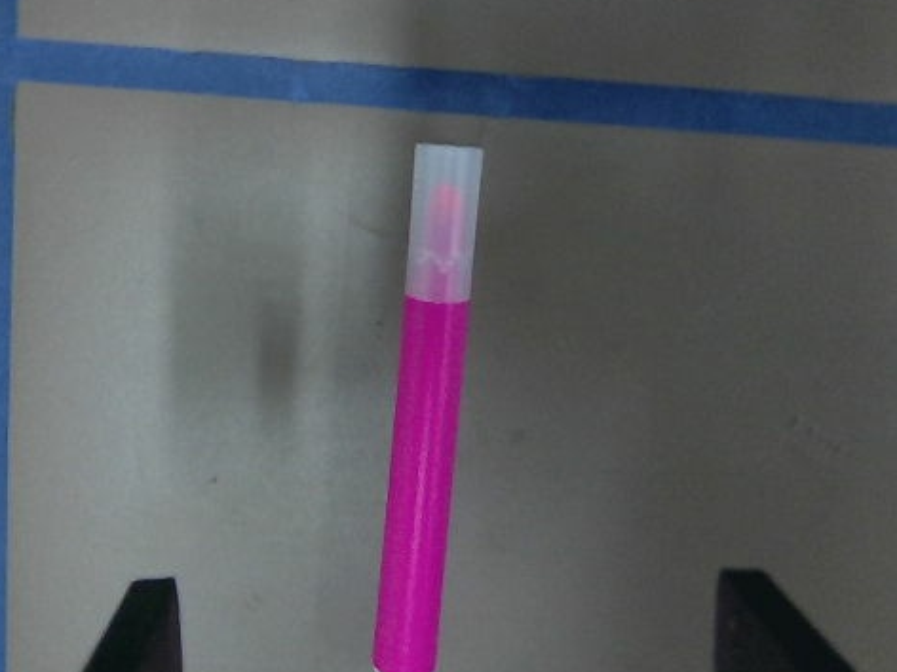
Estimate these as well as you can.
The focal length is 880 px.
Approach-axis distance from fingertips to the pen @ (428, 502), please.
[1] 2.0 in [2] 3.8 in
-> 1
